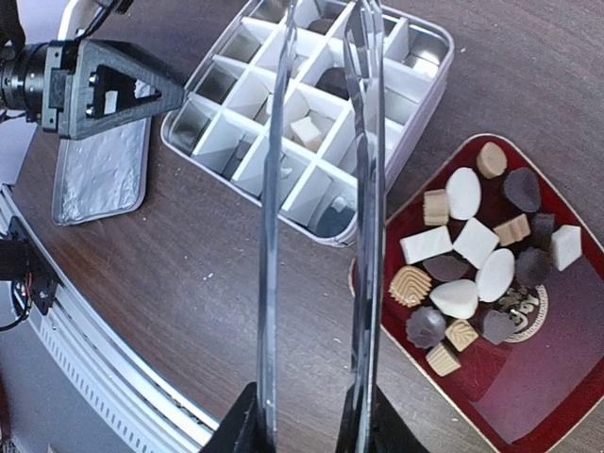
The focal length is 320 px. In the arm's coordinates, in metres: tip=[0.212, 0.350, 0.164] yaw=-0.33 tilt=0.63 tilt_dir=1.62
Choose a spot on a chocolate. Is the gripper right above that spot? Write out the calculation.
Chocolate: pixel (521, 184)
Where the gripper would land: (364, 325)
Gap right in the image ~ 0.125 m
Gap up in the image ~ 0.097 m
Image right, in the arm's axes = (cos(yaw), sin(yaw)) = (cos(-0.33), sin(-0.33)) = (0.946, -0.324)
Image up, in the arm's axes = (-sin(yaw), cos(yaw)) = (0.324, 0.946)
Move = gap right * image right + gap up * image up = 0.125 * (0.946, -0.324) + 0.097 * (0.324, 0.946) = (0.150, 0.051) m
New position = tip + move = (0.212, 0.350) + (0.150, 0.051) = (0.362, 0.401) m
Length of the move = sqrt(0.150**2 + 0.051**2) = 0.158 m
Lined up (within 0.02 m)? 0.158 >= 0.02, so no
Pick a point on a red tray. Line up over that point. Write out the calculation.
Red tray: pixel (525, 392)
Where the gripper would land: (364, 325)
Gap right in the image ~ 0.135 m
Gap up in the image ~ -0.067 m
Image right, in the arm's axes = (cos(yaw), sin(yaw)) = (cos(-0.33), sin(-0.33)) = (0.946, -0.324)
Image up, in the arm's axes = (-sin(yaw), cos(yaw)) = (0.324, 0.946)
Move = gap right * image right + gap up * image up = 0.135 * (0.946, -0.324) + (-0.067) * (0.324, 0.946) = (0.106, -0.107) m
New position = tip + move = (0.212, 0.350) + (0.106, -0.107) = (0.318, 0.243) m
Length of the move = sqrt(0.106**2 + (-0.107)**2) = 0.151 m
Already lined up (within 0.02 m)? 0.151 >= 0.02, so no
